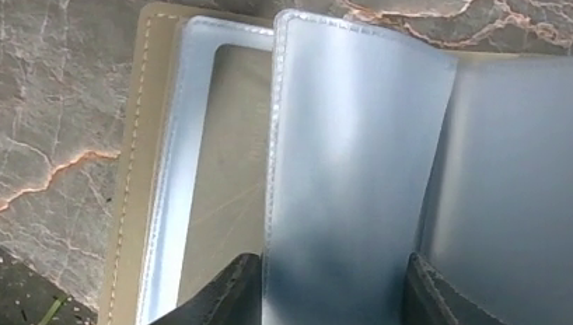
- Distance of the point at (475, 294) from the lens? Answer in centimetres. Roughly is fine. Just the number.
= 13
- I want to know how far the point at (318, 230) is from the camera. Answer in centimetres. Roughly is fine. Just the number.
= 13
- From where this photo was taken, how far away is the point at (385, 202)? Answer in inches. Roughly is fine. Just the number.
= 5
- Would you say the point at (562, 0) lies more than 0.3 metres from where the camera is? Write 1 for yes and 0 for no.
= 0
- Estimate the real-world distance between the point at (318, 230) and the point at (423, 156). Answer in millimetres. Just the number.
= 29
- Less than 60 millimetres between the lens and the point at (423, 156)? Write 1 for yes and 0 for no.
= 0
